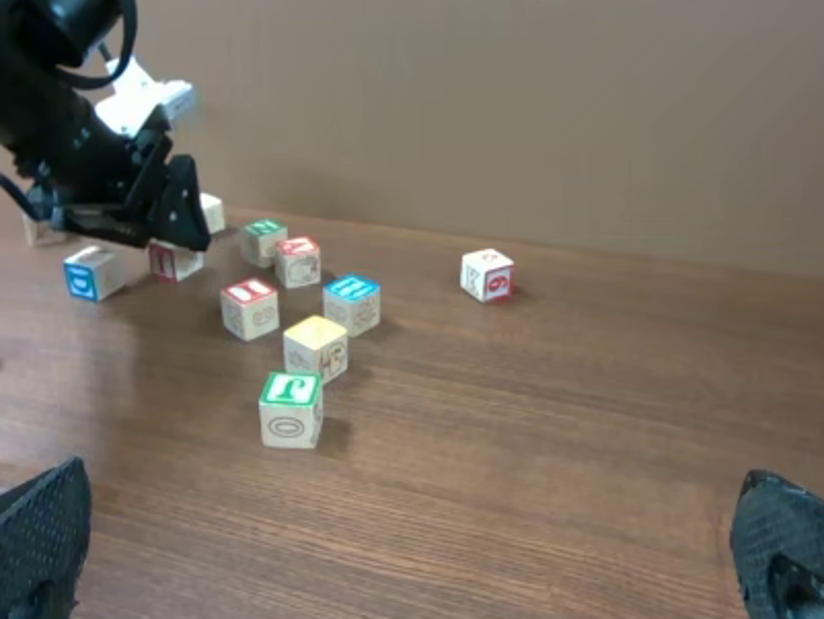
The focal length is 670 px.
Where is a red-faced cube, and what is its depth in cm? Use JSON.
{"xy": [485, 266], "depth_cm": 51.8}
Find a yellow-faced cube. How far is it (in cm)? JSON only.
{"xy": [317, 338], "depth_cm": 41.6}
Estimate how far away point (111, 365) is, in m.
0.43
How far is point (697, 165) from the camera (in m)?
0.56
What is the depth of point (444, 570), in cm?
29.9
